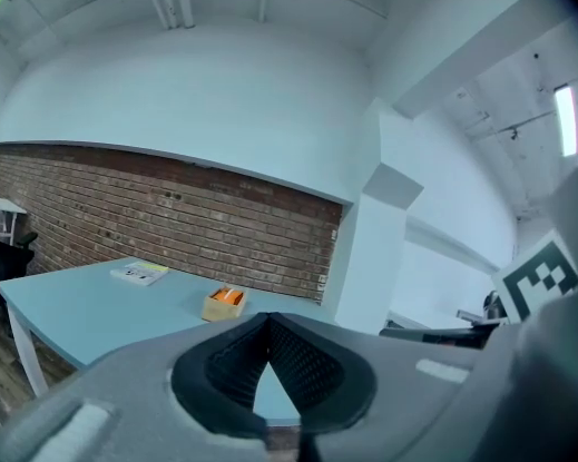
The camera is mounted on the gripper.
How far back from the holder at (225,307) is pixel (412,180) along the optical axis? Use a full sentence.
The additional distance from the camera to pixel (412,180), beyond the holder at (225,307), is 17.3 inches.

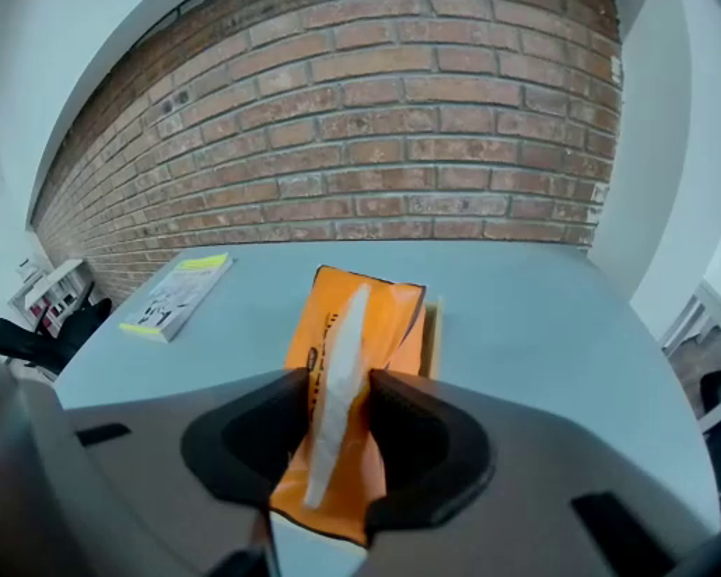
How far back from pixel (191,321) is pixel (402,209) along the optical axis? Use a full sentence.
The additional distance from the camera to pixel (402,209), beyond pixel (191,321), is 4.7 inches.

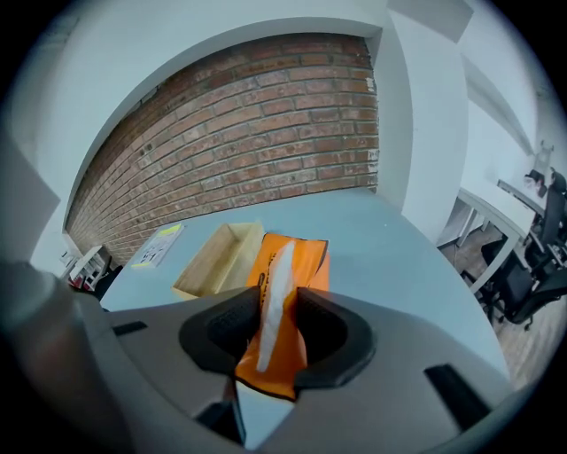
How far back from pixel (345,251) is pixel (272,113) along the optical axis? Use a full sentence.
The additional distance from the camera to pixel (272,113), beyond pixel (345,251), is 4.8 inches.

